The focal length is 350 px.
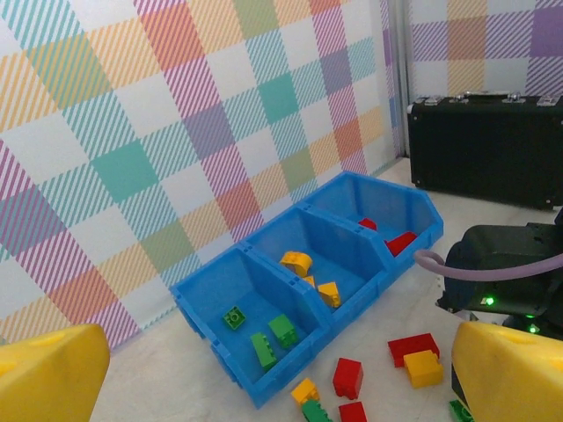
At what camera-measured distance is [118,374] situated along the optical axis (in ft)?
2.043

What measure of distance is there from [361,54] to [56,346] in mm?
912

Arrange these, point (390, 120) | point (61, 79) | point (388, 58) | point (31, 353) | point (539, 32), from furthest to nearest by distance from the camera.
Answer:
point (390, 120) > point (388, 58) > point (539, 32) > point (61, 79) > point (31, 353)

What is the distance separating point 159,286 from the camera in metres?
0.716

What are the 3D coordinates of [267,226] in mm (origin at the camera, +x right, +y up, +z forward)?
(-17, -28, 684)

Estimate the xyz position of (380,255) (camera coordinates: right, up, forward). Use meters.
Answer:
(0.174, -0.072, 0.578)

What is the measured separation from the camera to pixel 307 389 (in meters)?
0.473

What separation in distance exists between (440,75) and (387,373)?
73.0 cm

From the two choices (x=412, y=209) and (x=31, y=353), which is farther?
(x=412, y=209)

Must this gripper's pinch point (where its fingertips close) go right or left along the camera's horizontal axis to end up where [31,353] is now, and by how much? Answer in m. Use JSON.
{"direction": "left", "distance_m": 0.053}

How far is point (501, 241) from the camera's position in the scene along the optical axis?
258 mm

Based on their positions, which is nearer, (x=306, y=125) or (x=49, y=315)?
(x=49, y=315)

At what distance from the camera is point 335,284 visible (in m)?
0.657

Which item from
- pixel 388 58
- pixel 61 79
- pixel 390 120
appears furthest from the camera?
pixel 390 120

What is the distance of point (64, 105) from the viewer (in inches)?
20.89

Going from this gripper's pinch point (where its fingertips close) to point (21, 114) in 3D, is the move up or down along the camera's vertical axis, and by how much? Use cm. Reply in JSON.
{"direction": "up", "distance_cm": 17.9}

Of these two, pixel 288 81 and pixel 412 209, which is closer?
pixel 412 209

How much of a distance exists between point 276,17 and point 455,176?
1.656 ft

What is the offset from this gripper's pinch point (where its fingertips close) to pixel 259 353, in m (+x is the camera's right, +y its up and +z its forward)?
(-0.028, -0.186, 0.444)

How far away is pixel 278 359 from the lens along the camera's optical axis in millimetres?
558

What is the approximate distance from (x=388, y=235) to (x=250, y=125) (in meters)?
0.373

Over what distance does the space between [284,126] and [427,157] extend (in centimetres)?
32.8

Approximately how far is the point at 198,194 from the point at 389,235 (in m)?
0.407

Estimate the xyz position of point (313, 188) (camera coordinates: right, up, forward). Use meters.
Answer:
(0.094, 0.060, 0.884)

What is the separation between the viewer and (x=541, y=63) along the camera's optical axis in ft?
2.251

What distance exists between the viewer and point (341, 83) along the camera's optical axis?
0.837 m

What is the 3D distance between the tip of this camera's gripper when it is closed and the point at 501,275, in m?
0.214
